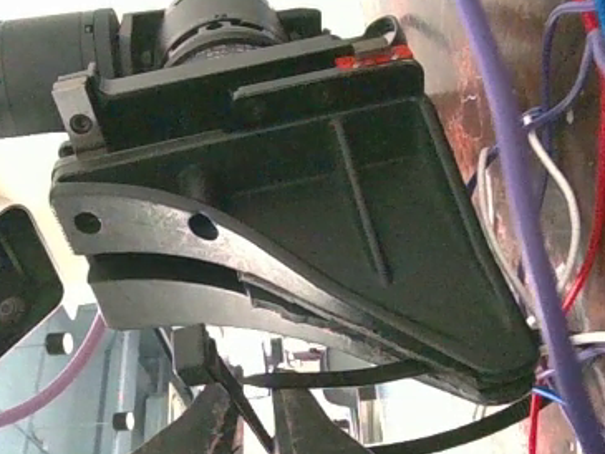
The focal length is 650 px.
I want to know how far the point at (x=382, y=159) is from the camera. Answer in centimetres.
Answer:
approximately 16.7 centimetres
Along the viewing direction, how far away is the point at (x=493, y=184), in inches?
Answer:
approximately 8.5 inches
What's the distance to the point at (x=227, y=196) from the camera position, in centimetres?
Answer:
approximately 16.8 centimetres
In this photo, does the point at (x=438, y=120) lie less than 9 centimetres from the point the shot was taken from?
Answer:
no
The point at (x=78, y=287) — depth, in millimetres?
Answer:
approximately 221 millimetres
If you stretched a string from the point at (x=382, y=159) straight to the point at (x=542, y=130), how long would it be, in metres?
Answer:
approximately 0.039 metres
